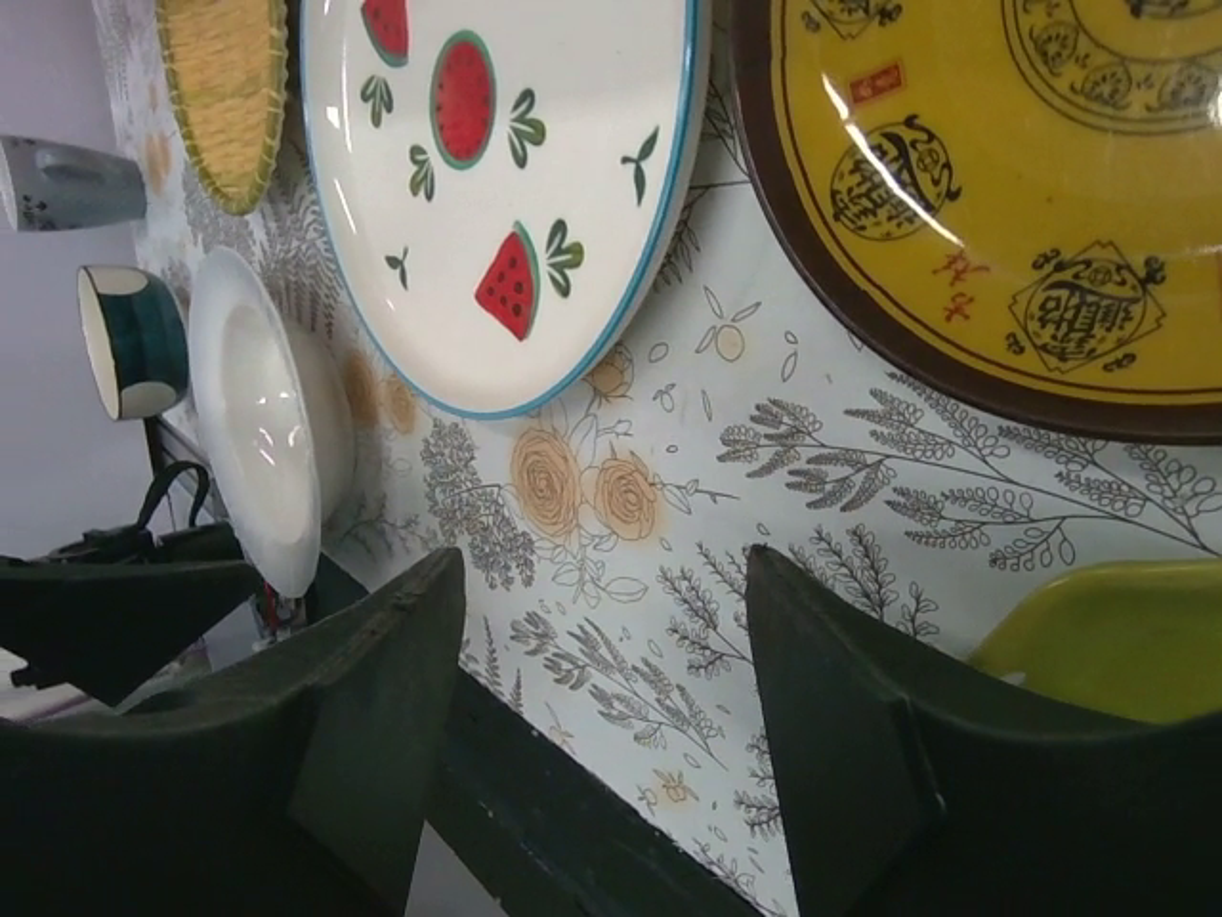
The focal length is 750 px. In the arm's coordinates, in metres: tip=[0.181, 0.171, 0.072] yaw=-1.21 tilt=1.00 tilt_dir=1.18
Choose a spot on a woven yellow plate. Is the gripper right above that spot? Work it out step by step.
Woven yellow plate: pixel (222, 46)
Going straight down, the gripper lands at: (786, 502)
Gap right in the picture ≈ -0.352 m
Gap up in the picture ≈ 0.169 m
Picture right, in the arm's axes = (cos(yaw), sin(yaw)) = (cos(-1.21), sin(-1.21)) = (0.353, -0.936)
Picture up, in the arm's axes = (-sin(yaw), cos(yaw)) = (0.936, 0.353)
Move = gap right · picture right + gap up · picture up = -0.352 · (0.353, -0.936) + 0.169 · (0.936, 0.353) = (0.034, 0.389) m
Goal = tip + move = (0.181, 0.171) + (0.034, 0.389) = (0.215, 0.560) m
Length of the move = √(0.034² + 0.389²) = 0.390 m
Lined up (within 0.02 m)? 0.390 ≥ 0.02, so no
